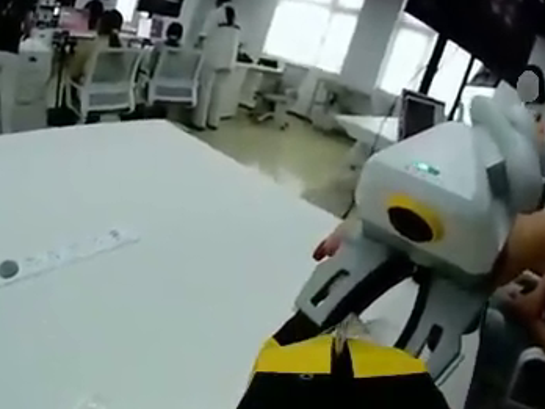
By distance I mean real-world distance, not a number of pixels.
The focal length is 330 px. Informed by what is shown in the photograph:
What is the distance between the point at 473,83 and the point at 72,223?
1807 millimetres

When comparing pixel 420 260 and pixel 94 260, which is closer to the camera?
pixel 420 260

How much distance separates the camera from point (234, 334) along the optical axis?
0.421 m

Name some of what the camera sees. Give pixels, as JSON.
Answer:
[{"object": "tabletop", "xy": [68, 325]}]

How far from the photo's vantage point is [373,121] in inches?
97.01

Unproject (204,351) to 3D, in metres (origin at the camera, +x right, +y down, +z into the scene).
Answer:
(-0.092, 0.183, 0.384)

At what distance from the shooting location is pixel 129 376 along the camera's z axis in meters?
0.319

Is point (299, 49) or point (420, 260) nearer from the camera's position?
point (420, 260)

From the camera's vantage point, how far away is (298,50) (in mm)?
5119

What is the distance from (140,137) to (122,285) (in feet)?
2.113

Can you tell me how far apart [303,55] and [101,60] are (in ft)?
12.460

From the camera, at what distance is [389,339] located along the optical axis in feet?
1.509

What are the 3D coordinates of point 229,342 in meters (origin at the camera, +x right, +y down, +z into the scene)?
(-0.062, 0.178, 0.406)

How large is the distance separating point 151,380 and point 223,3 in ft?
11.848

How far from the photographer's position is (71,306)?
375mm

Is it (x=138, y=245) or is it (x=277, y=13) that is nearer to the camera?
(x=138, y=245)

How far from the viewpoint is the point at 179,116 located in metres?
3.624

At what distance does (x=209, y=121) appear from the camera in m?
3.818
